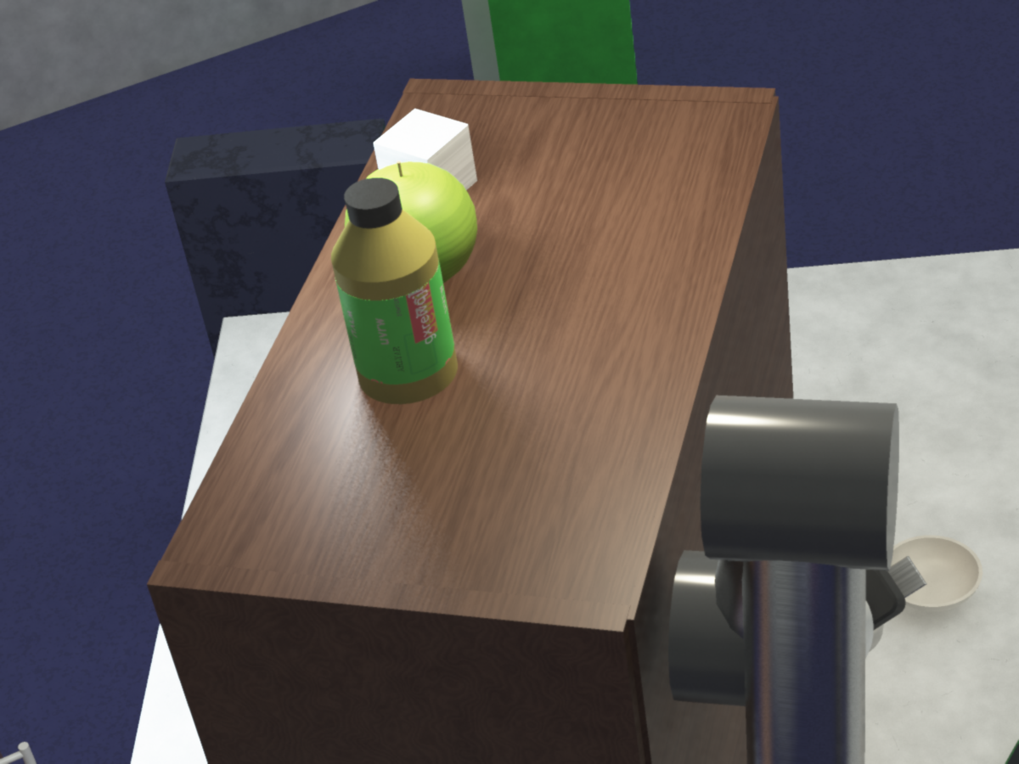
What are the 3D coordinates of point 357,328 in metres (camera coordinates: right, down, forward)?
(-0.085, -0.030, 1.156)

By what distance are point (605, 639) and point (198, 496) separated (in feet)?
0.836

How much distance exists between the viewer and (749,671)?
1026mm

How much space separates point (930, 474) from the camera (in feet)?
5.916

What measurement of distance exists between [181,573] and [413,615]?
13.2 centimetres

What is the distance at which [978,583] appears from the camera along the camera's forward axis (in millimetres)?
1668

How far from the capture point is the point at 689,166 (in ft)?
4.358

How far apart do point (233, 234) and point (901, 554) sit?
1.358 meters

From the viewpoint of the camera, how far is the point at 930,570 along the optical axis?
1.711m

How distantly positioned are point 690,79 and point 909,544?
241.0cm

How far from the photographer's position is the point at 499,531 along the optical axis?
3.579 feet

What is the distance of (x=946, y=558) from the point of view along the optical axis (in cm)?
171.2

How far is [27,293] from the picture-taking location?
3743mm

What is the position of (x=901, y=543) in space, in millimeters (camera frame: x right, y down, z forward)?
(325, 134, 1713)

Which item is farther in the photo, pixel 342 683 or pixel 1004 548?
pixel 1004 548

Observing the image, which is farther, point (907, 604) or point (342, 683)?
point (907, 604)

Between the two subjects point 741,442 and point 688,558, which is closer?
point 741,442
